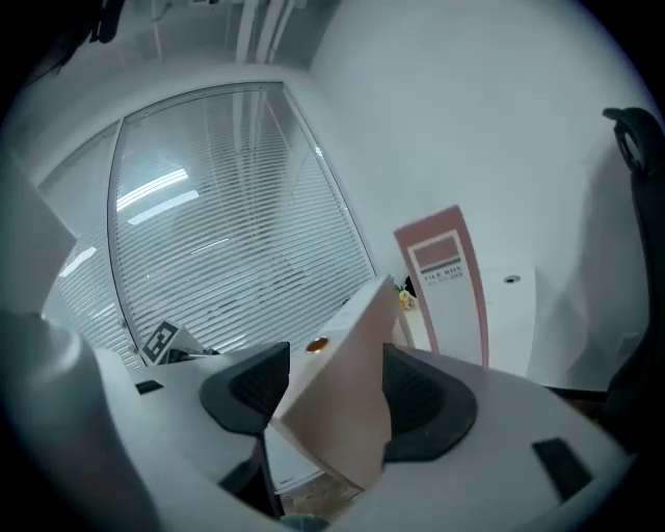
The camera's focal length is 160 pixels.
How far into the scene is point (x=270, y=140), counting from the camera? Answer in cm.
around 67 centimetres
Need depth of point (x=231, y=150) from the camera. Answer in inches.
around 23 inches
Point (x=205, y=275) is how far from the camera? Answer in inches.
around 19 inches
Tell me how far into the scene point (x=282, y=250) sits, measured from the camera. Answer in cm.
around 63 centimetres
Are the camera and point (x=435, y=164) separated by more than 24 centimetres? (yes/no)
yes
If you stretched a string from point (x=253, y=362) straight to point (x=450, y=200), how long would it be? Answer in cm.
around 82 centimetres
